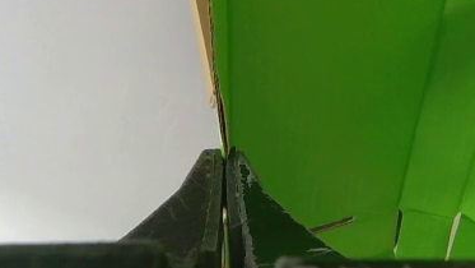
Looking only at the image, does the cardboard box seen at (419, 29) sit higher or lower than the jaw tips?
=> Higher.
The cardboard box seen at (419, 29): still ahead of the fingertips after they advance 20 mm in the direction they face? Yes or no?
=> Yes.
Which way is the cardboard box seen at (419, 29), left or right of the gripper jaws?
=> Right.
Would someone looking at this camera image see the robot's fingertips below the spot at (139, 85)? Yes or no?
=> Yes.
